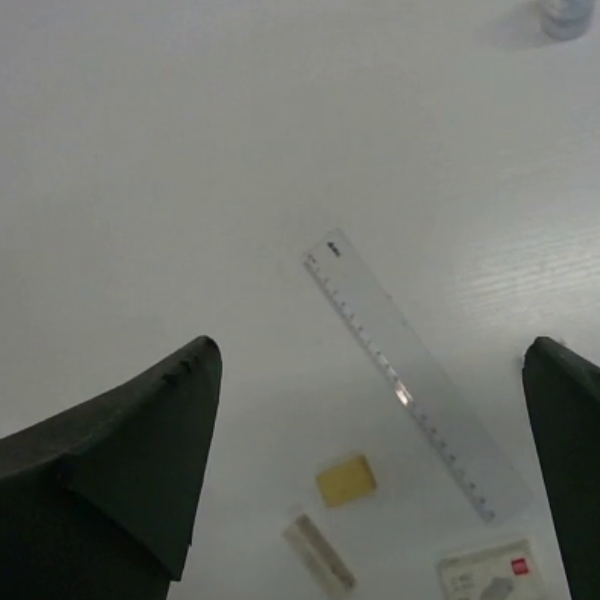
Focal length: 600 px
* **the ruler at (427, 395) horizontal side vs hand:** right
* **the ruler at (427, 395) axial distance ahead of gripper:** 0.104m
